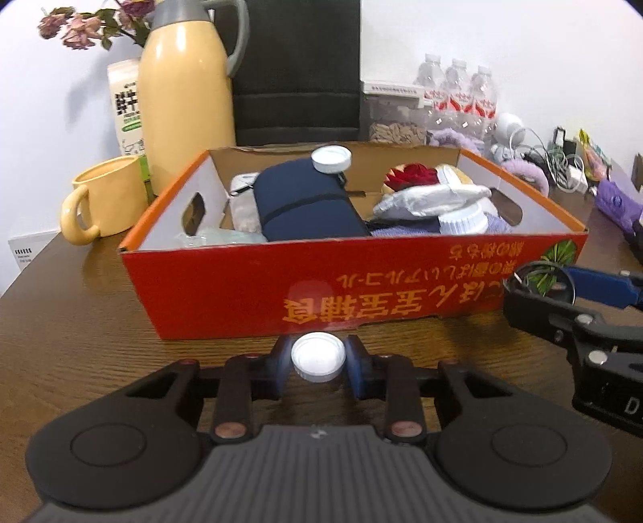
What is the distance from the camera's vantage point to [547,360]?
0.16 m

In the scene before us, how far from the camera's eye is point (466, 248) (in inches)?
6.08

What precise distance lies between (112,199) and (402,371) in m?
0.34

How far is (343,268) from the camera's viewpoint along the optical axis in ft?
0.50

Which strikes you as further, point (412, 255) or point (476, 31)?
point (476, 31)

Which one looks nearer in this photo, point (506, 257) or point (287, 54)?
point (506, 257)

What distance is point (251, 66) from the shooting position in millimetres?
415

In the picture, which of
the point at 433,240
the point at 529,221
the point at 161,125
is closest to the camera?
the point at 433,240

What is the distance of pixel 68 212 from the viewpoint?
230 mm

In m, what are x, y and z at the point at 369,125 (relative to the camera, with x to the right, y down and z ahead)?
(0.087, -0.248, 0.474)

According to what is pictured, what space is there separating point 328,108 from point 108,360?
1.538 ft

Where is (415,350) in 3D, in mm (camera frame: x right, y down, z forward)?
(59, 50, 174)

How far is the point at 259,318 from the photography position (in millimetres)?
169

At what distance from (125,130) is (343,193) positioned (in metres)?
0.42

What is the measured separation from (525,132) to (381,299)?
0.64 meters

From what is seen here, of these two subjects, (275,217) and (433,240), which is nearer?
(433,240)

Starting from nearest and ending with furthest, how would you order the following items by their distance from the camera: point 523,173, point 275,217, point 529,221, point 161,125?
point 275,217 < point 529,221 < point 161,125 < point 523,173

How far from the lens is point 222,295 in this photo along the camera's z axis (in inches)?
6.12

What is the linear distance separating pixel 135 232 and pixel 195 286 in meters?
0.05

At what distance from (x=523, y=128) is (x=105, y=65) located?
0.96 meters

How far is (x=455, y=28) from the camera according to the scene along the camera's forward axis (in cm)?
43.5

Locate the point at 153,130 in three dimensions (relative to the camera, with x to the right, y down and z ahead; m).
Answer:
(-0.220, -0.184, 0.324)

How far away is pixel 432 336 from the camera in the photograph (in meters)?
0.18
